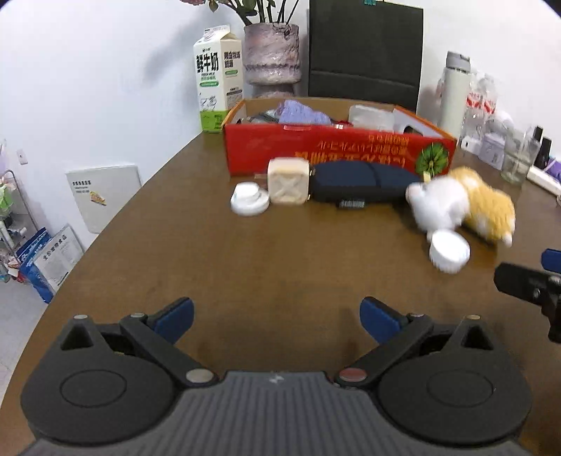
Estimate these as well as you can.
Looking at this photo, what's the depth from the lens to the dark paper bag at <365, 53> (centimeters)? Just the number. 44.3
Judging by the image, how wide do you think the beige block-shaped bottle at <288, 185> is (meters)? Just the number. 0.043
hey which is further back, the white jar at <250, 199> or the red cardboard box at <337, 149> red cardboard box
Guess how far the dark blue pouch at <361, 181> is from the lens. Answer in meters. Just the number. 0.267
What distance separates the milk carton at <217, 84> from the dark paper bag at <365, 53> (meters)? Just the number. 0.321
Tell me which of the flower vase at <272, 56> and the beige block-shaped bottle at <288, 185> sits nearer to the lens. beige block-shaped bottle
